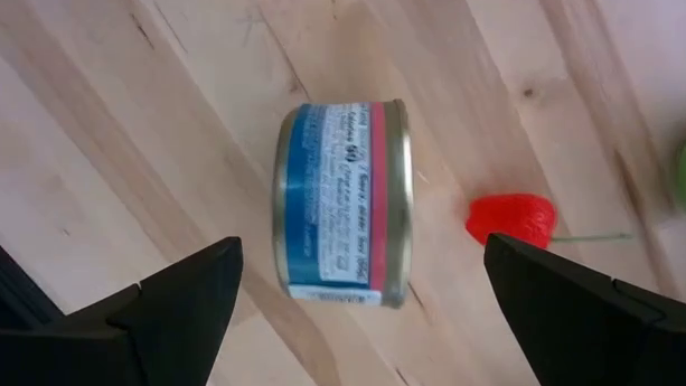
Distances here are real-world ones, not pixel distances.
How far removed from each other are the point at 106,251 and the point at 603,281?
22.4 centimetres

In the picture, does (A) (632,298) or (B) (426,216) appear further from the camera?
(B) (426,216)

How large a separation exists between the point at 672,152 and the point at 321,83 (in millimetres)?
193

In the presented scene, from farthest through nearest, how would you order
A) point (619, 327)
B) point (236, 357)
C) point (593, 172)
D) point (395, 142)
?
point (236, 357), point (593, 172), point (395, 142), point (619, 327)

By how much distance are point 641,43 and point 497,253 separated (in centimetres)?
16.3

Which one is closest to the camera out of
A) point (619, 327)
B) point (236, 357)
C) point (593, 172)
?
point (619, 327)

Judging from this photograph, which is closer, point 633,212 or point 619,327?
point 619,327

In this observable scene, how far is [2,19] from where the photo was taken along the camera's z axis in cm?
16.8

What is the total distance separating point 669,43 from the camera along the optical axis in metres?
0.183

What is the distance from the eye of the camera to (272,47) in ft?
0.579

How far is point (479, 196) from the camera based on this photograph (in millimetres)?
200

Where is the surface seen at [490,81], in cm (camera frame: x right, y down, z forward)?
(7.5, -5.7, 18.5)

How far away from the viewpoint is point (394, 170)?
4.54 inches

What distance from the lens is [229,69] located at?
0.584 ft

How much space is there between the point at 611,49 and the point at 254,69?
0.589 ft

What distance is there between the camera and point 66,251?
7.82 inches

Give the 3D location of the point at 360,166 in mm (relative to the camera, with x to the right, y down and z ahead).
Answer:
(6, -9, 116)

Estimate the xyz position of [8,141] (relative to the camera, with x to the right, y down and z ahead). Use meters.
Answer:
(-0.171, -0.026, 0.182)

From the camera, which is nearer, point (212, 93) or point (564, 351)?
point (564, 351)

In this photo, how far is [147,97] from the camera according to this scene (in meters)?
0.180

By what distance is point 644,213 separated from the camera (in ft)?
0.678

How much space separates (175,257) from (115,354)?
0.527 feet

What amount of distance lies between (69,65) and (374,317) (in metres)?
0.209
